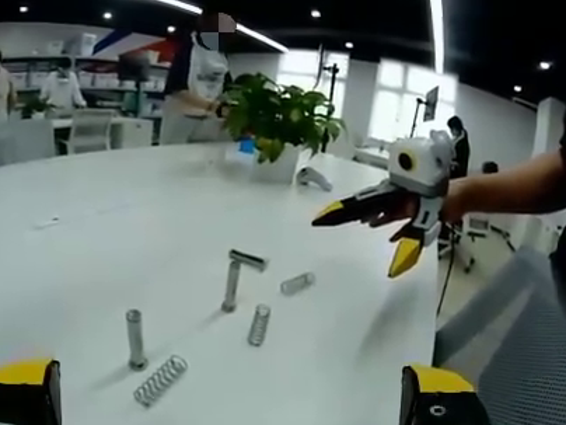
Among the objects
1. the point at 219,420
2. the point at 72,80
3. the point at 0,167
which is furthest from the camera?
the point at 72,80

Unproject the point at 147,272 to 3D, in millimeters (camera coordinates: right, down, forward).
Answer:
(-166, 74, 334)

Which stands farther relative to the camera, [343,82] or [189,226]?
[343,82]

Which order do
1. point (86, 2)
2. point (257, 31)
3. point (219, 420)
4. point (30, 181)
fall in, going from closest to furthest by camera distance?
1. point (219, 420)
2. point (30, 181)
3. point (86, 2)
4. point (257, 31)

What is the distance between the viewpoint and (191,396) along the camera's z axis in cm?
18.9

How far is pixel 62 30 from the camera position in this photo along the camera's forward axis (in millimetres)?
3164

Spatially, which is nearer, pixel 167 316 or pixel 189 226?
pixel 167 316

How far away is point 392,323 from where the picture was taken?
33.3 cm

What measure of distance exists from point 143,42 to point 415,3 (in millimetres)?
4671

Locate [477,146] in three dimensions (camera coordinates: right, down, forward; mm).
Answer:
(3322, -1133, 4155)

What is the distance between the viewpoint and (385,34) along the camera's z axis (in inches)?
157.77

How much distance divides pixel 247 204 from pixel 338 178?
23.54 inches

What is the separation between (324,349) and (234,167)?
0.845m

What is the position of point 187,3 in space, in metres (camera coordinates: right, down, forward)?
(-1.395, -3.430, 3.754)

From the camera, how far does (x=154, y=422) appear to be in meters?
0.156

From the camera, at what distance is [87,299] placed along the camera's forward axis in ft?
0.844

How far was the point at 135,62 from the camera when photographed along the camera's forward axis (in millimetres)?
3252

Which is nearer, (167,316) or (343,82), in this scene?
(167,316)

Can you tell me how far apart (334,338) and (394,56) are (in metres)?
5.605

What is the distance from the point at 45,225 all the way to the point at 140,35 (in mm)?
5665

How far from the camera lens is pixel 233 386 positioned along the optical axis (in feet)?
0.684

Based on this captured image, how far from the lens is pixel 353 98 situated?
5.122 meters

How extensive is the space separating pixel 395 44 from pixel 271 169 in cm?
450.3
